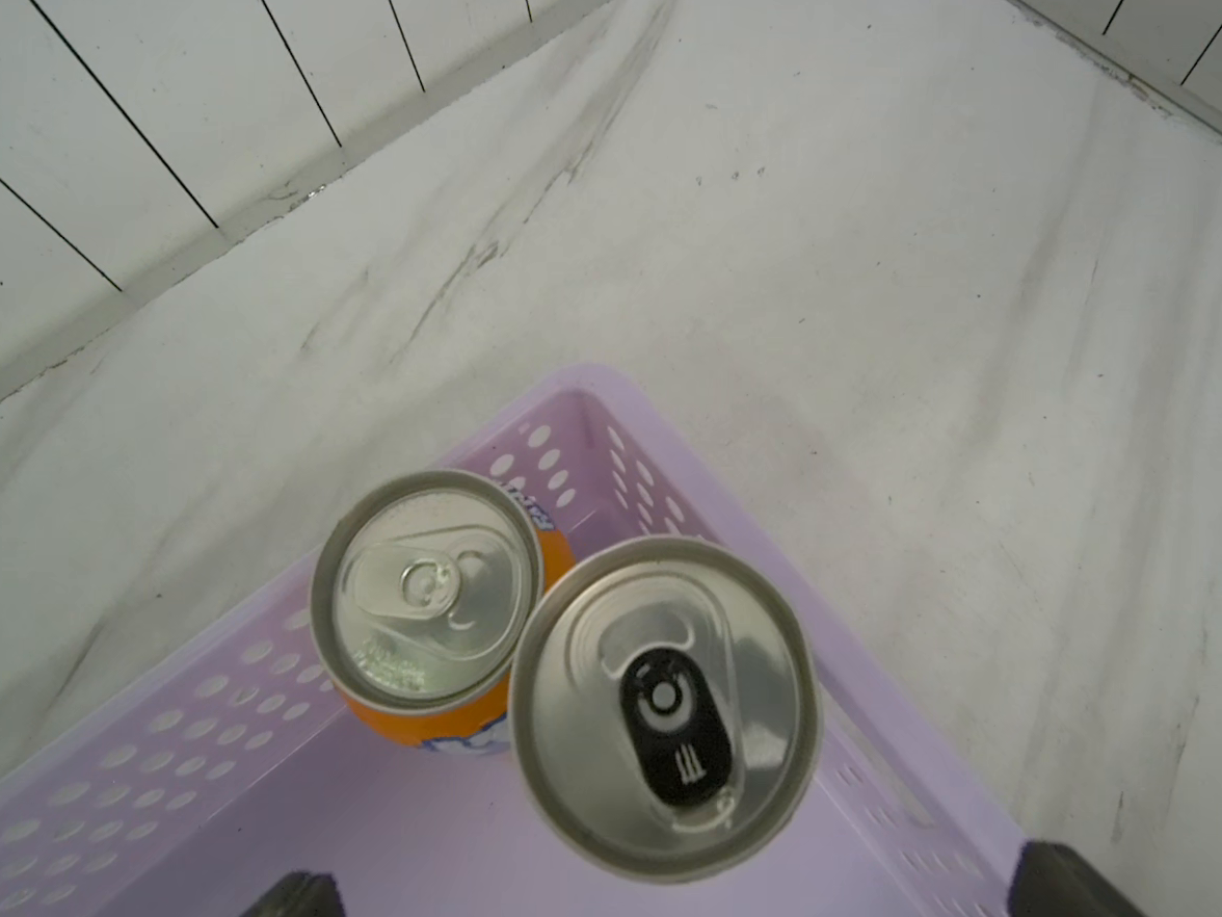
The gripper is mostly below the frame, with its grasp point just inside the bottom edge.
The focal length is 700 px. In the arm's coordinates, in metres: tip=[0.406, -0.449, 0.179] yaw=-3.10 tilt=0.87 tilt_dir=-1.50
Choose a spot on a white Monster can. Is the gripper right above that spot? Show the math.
White Monster can: at (668, 704)
Going straight down, the gripper lands at: (637, 885)
Gap right in the image ≈ 0.005 m
Gap up in the image ≈ 0.025 m
Image right, in the arm's axes = (cos(yaw), sin(yaw)) = (cos(-3.10), sin(-3.10)) = (-0.999, -0.042)
Image up, in the arm's axes = (-sin(yaw), cos(yaw)) = (0.042, -0.999)
Move = gap right * image right + gap up * image up = 0.005 * (-0.999, -0.042) + 0.025 * (0.042, -0.999) = (-0.004, -0.025) m
Target = tip + move = (0.406, -0.449) + (-0.004, -0.025) = (0.402, -0.474) m
Distance to move = sqrt((-0.004)^2 + (-0.025)^2) = 0.025 m
Lined up (within 0.02 m)? 0.025 >= 0.02, so no
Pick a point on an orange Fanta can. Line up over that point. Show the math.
Orange Fanta can: at (425, 591)
Going straight down, the gripper lands at: (637, 885)
Gap right in the image ≈ -0.048 m
Gap up in the image ≈ 0.052 m
Image right, in the arm's axes = (cos(yaw), sin(yaw)) = (cos(-3.10), sin(-3.10)) = (-0.999, -0.042)
Image up, in the arm's axes = (-sin(yaw), cos(yaw)) = (0.042, -0.999)
Move = gap right * image right + gap up * image up = -0.048 * (-0.999, -0.042) + 0.052 * (0.042, -0.999) = (0.050, -0.050) m
Target = tip + move = (0.406, -0.449) + (0.050, -0.050) = (0.456, -0.499) m
Distance to move = sqrt(0.050^2 + (-0.050)^2) = 0.071 m
Lined up already (within 0.02 m)? 0.071 >= 0.02, so no
